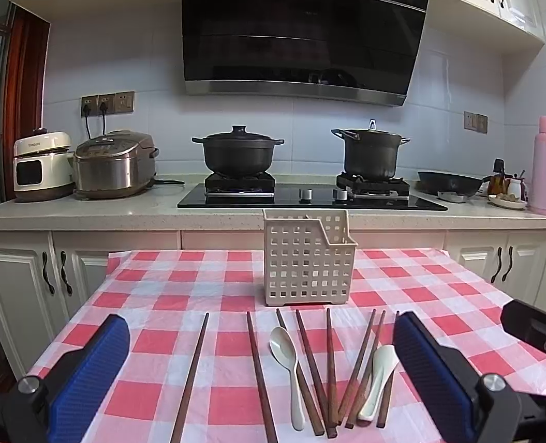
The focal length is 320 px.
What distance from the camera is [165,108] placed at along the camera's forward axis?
1223 millimetres

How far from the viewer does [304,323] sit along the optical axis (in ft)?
1.500

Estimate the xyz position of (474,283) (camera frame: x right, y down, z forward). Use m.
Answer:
(0.440, 0.131, 0.588)

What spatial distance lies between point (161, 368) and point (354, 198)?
0.808m

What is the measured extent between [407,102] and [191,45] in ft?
3.180

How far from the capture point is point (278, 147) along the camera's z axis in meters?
1.312

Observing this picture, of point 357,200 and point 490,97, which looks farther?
point 490,97

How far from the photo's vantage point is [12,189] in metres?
1.064

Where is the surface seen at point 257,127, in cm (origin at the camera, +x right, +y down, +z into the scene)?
(-6.3, -38.8, 128.6)

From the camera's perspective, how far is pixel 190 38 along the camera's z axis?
0.984 metres

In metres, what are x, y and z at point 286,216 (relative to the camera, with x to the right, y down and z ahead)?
(0.024, -0.008, 0.552)

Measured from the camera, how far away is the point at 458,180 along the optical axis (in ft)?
3.855

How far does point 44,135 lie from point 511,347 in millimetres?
1354

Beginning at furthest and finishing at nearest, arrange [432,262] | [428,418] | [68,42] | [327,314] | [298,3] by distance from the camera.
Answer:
1. [68,42]
2. [298,3]
3. [432,262]
4. [327,314]
5. [428,418]

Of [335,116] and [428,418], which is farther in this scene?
[335,116]

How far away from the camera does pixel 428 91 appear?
1316 mm

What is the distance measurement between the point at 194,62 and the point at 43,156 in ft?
2.103

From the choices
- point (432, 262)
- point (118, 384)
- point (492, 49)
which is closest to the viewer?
point (118, 384)

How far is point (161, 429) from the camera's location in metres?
0.248

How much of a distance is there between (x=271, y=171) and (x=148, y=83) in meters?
0.654

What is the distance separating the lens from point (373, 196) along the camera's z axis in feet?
3.284

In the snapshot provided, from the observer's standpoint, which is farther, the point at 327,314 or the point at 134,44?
the point at 134,44

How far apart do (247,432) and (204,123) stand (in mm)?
1199
